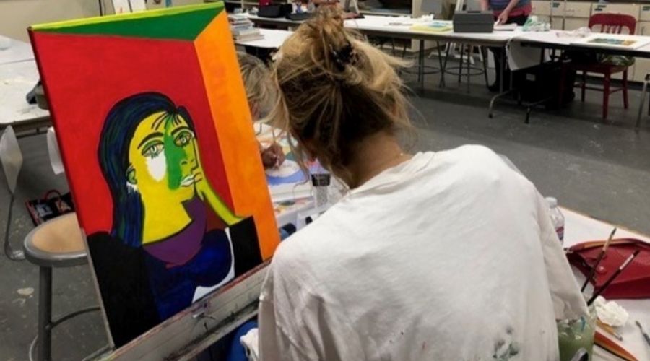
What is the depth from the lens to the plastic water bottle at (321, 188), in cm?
153.5
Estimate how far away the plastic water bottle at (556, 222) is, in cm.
136.2
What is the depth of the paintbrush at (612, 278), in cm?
118.3
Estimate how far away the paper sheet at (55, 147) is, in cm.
210.2
